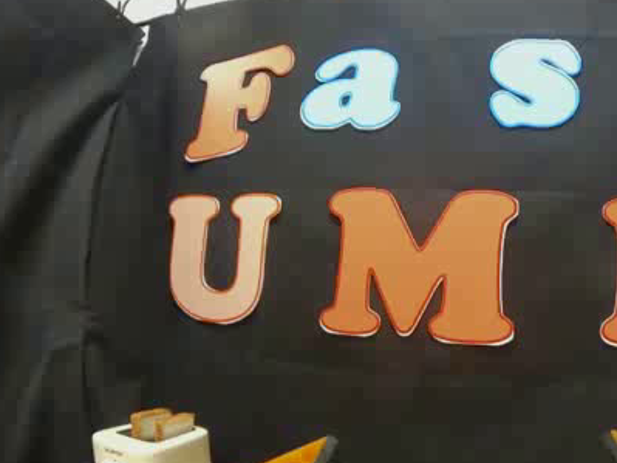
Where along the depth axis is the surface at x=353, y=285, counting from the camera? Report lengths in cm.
88.9 centimeters

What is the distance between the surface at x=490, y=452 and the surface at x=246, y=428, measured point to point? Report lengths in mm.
462 millimeters

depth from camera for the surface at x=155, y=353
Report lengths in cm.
104.7 centimeters

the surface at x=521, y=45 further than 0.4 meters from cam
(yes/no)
Yes

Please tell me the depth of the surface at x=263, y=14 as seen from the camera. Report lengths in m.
1.161 meters

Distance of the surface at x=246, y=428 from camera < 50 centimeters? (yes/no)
No

